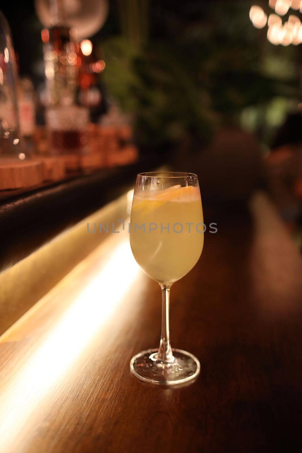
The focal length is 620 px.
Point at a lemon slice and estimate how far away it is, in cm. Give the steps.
Location: (162, 198)
Endpoints: (132, 211), (194, 187)
Size in the image = √((194 - 132)² + (211 - 187)²) = 66 px
Physical size ≈ 6.6 cm
Depth = focal length · physical size / size in the image = 620 · 6.6 / 66 = 62.0 cm
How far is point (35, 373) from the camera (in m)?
0.60
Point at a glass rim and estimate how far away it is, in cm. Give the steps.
Location: (166, 174)
Endpoints: (137, 174), (196, 175)
Size in the image = √((196 - 137)² + (175 - 174)²) = 59 px
Physical size ≈ 6.2 cm
Depth = focal length · physical size / size in the image = 620 · 6.2 / 59 = 65.2 cm
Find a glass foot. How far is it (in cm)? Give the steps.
Location: (165, 369)
Endpoints: (130, 366), (199, 368)
Size in the image = √((199 - 130)² + (368 - 366)²) = 69 px
Physical size ≈ 6.9 cm
Depth = focal length · physical size / size in the image = 620 · 6.9 / 69 = 62.0 cm
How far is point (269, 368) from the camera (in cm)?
61.0
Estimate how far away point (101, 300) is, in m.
0.77
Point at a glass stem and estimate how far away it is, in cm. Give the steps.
Location: (165, 328)
Endpoints: (165, 285), (165, 360)
Size in the image = 360 - 285 = 75 px
Physical size ≈ 7.7 cm
Depth = focal length · physical size / size in the image = 620 · 7.7 / 75 = 63.7 cm
